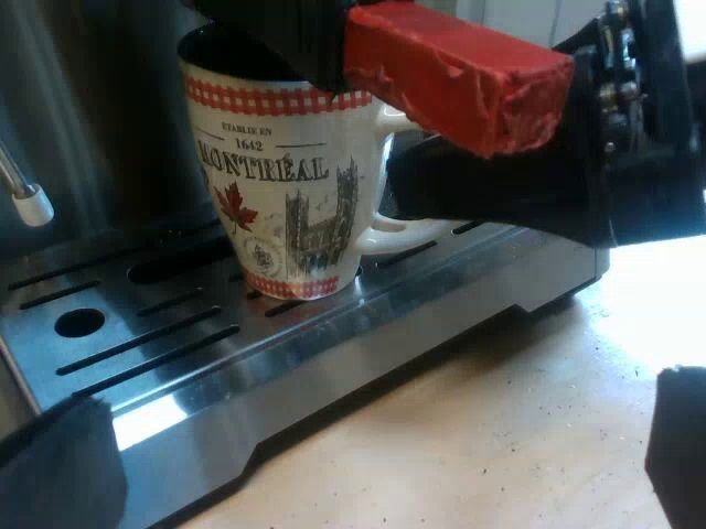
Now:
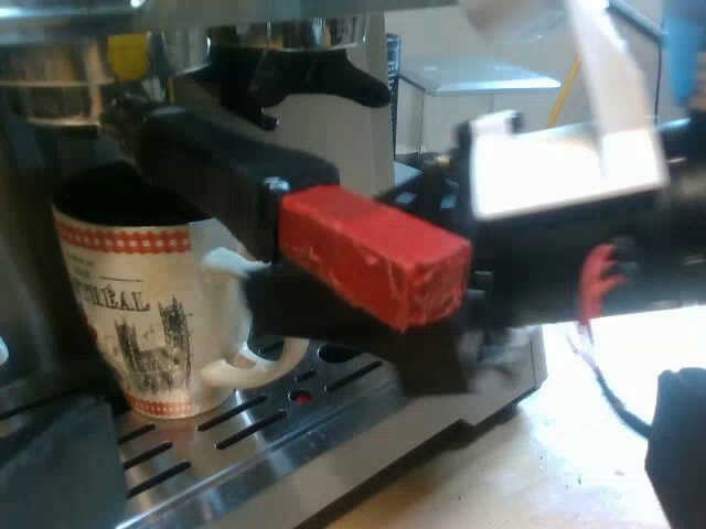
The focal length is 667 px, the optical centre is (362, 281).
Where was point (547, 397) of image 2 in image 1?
[608, 288]
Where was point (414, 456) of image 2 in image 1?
[463, 340]
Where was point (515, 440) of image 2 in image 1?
[569, 330]
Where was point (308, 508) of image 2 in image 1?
[356, 381]
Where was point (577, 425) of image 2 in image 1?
[637, 318]
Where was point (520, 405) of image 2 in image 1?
[576, 296]
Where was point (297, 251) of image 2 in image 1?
[364, 74]
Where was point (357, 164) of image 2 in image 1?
hidden
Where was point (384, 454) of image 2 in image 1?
[435, 333]
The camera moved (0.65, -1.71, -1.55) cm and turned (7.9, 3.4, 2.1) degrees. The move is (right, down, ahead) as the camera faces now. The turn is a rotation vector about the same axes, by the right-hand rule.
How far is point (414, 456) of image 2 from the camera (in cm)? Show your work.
Same point in image 1: (463, 340)
Lens distortion: small
Without the rotation = (463, 340) rotated by (-7.9, -3.4, -2.1) degrees = (428, 431)
Parallax in y = 431 − 456 = -25 px
Pixels from centre = 431 − 281 = 150 px
Depth = (focal length × move down − pixels from centre × move ahead) / parallax = (667 × (-1.71) − 150 × (-1.55)) / (-25) = (-1140.57 − (-232.5)) / (-25) = -908.07 / (-25) = 36.3 cm
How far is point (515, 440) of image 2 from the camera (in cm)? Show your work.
Same point in image 1: (569, 330)
Lens distortion: small
Without the rotation = (569, 330) rotated by (-7.9, -3.4, -2.1) degrees = (533, 415)
Parallax in y = 415 − 440 = -25 px
Pixels from centre = 415 − 281 = 134 px
Depth = (focal length × move down − pixels from centre × move ahead) / parallax = (667 × (-1.71) − 134 × (-1.55)) / (-25) = (-1140.57 − (-207.7)) / (-25) = -932.87 / (-25) = 37.3 cm
